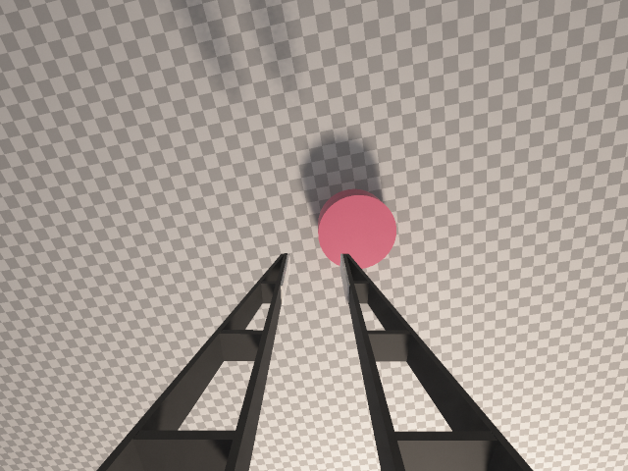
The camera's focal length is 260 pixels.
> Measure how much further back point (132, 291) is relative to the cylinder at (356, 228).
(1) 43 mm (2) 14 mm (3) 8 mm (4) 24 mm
1
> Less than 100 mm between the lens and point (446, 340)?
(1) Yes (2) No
2
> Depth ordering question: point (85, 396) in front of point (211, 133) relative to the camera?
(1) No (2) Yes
1
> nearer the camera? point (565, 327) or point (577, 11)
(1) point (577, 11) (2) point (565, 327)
1
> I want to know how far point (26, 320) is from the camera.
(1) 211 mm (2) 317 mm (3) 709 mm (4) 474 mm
1
